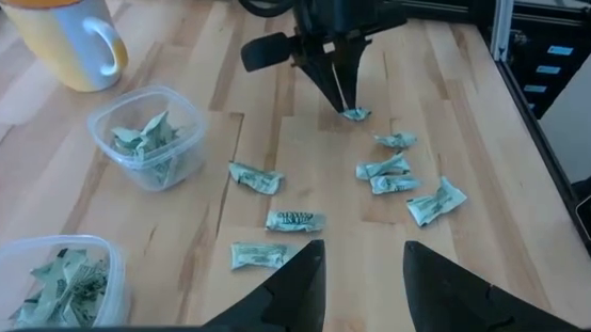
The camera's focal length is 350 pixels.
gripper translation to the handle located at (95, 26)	24.8cm left, 9.7cm up, 27.7cm forward
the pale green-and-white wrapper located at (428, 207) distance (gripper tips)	24.8cm
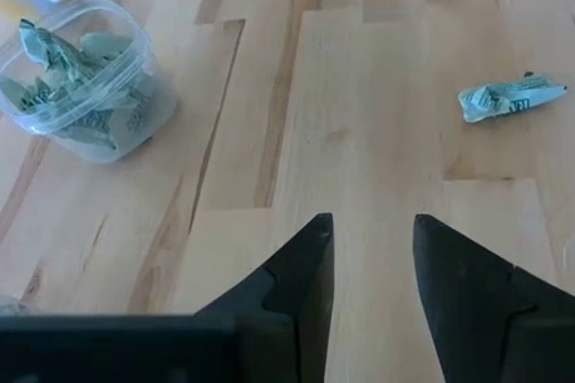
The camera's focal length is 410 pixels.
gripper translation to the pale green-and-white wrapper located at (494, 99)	7.0cm right, 1.4cm up, 11.0cm forward
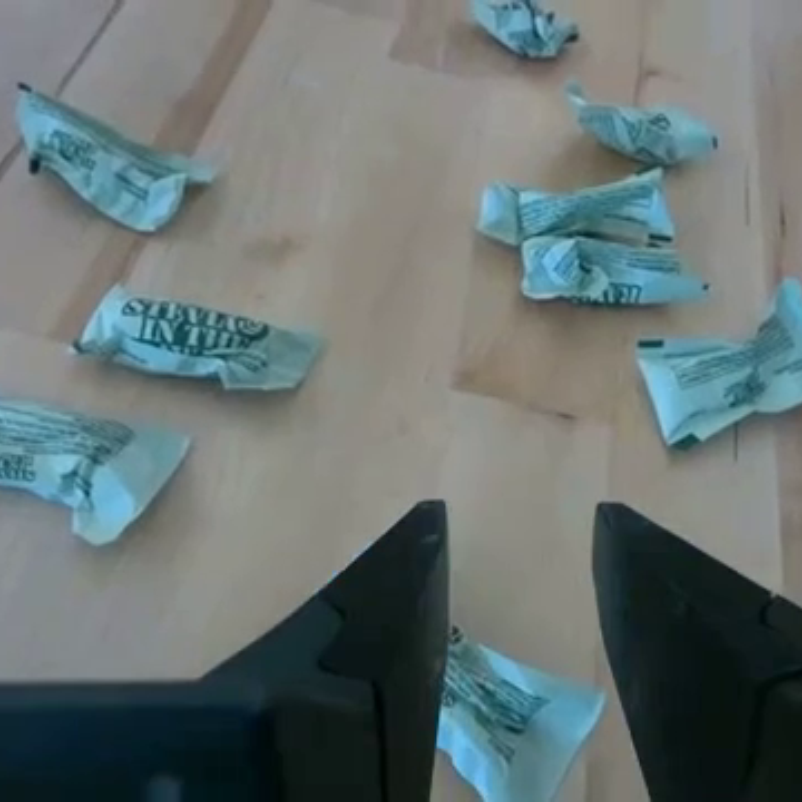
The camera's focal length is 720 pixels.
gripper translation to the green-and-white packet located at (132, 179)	9.7cm left, 4.7cm up, 10.2cm forward
